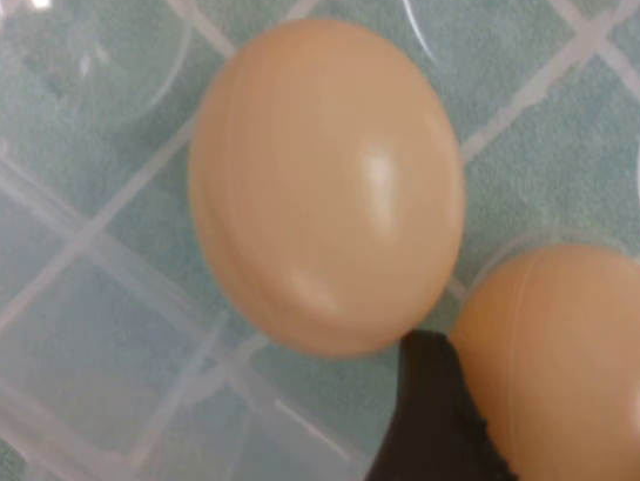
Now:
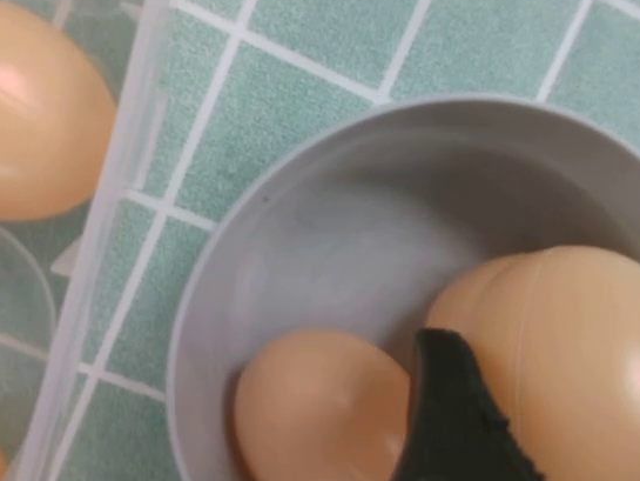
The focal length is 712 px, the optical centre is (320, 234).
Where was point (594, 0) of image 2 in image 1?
out of view
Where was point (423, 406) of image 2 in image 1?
on the gripper
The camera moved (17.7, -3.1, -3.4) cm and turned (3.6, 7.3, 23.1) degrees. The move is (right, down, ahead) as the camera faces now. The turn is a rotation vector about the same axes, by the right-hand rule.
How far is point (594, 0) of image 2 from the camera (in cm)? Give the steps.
In image 1: out of view, so can't triangulate
Estimated depth ≈ 18.4 cm
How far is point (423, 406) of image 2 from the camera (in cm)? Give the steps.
In image 1: it moves with the camera, so can't triangulate
Estimated depth ≈ 8.7 cm
